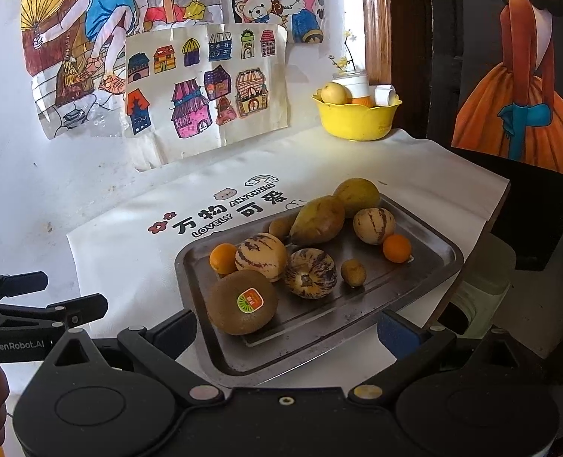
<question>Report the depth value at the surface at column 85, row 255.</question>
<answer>36.2 centimetres.</answer>
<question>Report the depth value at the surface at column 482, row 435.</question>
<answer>3.2 centimetres.</answer>
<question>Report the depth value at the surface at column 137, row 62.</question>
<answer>36.6 centimetres.</answer>
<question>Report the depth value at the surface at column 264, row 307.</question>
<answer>22.8 centimetres.</answer>
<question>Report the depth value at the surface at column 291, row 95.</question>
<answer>62.2 centimetres.</answer>
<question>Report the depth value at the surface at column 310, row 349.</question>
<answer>21.4 centimetres.</answer>
